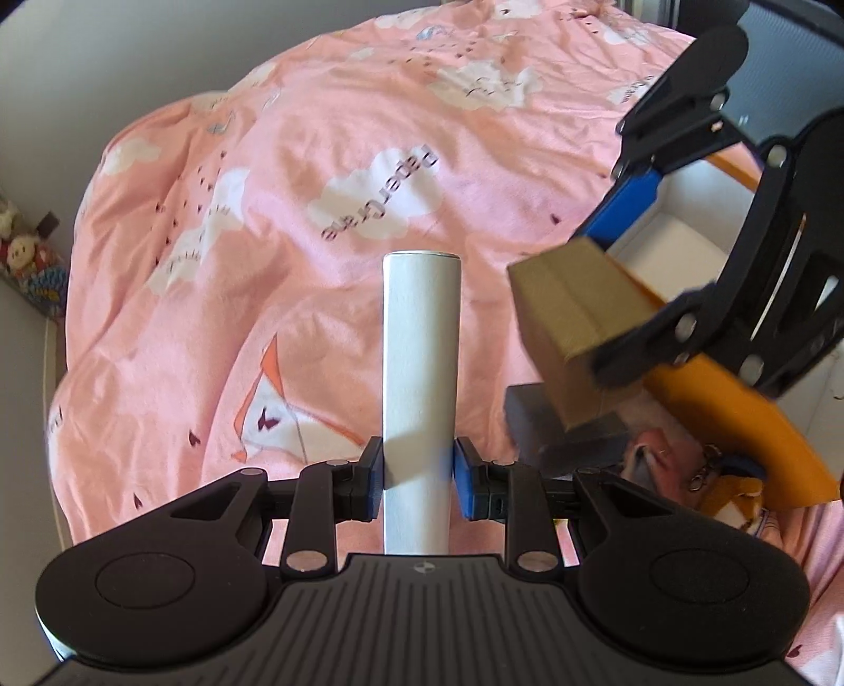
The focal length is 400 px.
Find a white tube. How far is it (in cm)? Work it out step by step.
Position in the image: (420, 359)
Edge pixels: (382, 402), (456, 403)
Size in pixels = sqrt((456 - 382)**2 + (403 - 402)**2) = 74 px
Actual size ~ 2.5 cm
Depth = focal length * actual size / size in pixels = 400 * 2.5 / 74 = 13.5 cm
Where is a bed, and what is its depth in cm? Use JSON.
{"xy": [370, 159], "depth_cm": 42.1}
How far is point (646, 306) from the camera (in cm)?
12.4
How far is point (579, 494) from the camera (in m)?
0.089
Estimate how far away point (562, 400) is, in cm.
15.2
